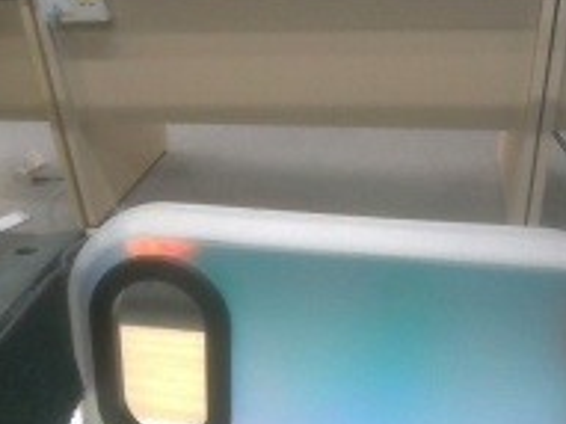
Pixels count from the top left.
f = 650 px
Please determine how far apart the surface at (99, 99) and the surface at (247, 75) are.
Approximately 39.9 centimetres.
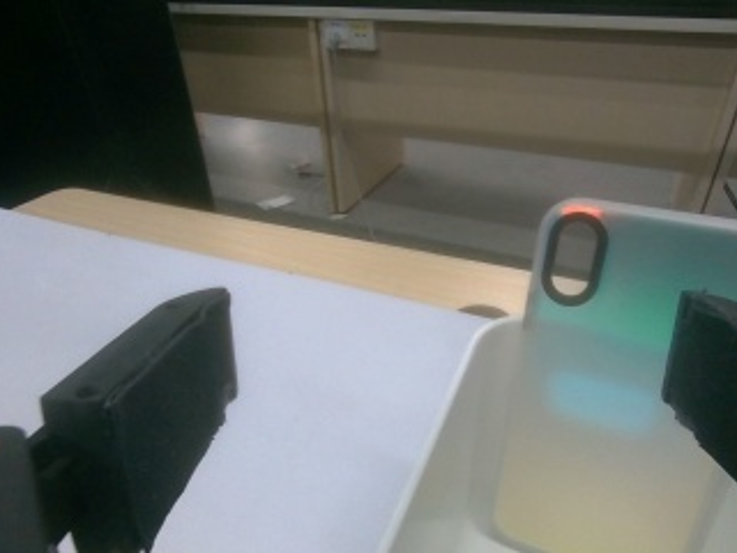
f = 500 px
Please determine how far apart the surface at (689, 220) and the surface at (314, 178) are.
Approximately 212.2 centimetres.
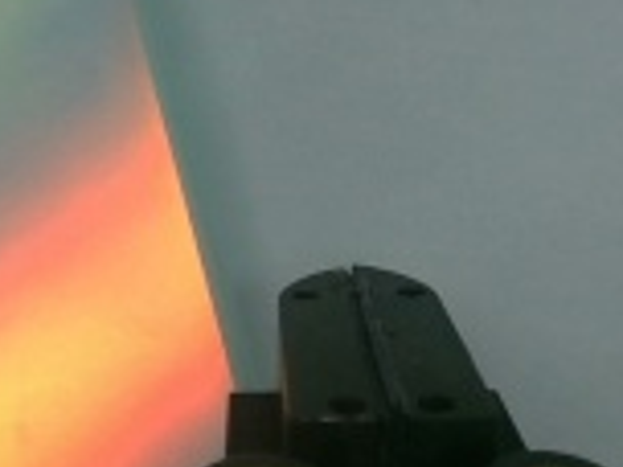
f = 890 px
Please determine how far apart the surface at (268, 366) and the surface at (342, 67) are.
Approximately 5.4 centimetres.
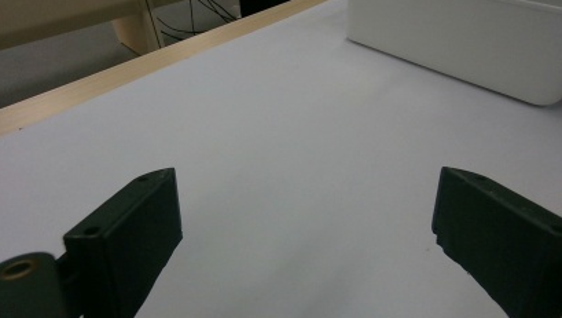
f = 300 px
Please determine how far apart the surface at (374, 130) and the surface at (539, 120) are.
Approximately 17.3 centimetres.
